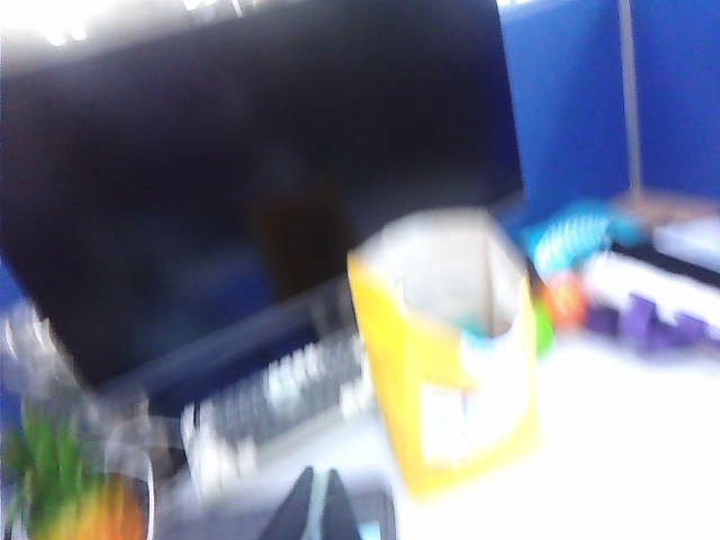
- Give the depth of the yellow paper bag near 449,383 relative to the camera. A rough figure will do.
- Approximately 16in.
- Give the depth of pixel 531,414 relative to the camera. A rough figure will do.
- Approximately 20in.
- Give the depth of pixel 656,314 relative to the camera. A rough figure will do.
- Approximately 24in.
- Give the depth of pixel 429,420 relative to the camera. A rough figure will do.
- Approximately 18in.
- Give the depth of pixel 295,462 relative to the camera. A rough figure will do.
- Approximately 25in.
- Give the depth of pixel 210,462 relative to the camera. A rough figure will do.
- Approximately 24in.
